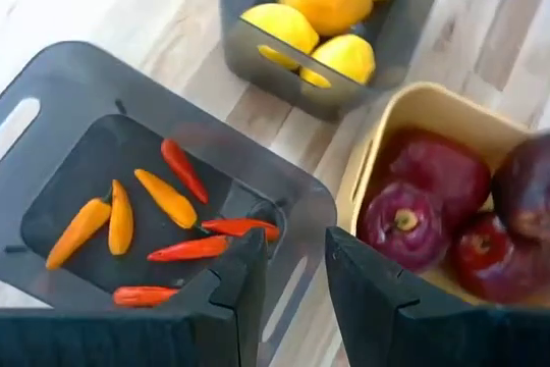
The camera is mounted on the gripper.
Turning the photo upside down by flipping it top to bottom, on which side would the yellow basket at (426, 107) appear, right or left? right
If the camera pans left, will the yellow basket at (426, 107) drift toward the middle of the frame? no
